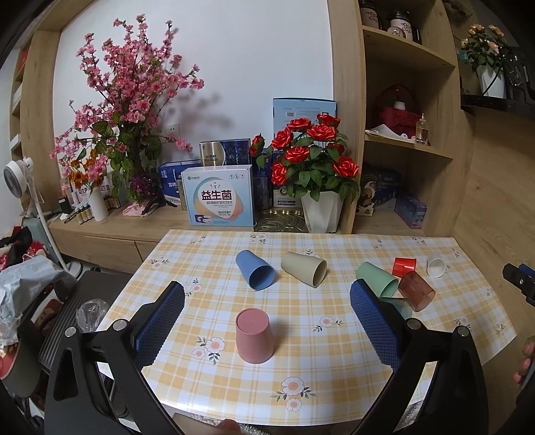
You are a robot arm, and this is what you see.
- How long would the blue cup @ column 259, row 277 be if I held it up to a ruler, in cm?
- About 11.1 centimetres
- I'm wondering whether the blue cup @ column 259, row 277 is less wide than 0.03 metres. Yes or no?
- No
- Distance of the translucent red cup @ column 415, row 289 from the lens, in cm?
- About 37.7 centimetres
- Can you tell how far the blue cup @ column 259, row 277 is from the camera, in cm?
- About 51.3 centimetres
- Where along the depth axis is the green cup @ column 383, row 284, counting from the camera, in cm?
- About 39.5 centimetres
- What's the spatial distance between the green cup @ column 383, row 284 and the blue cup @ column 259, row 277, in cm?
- About 30.6 centimetres
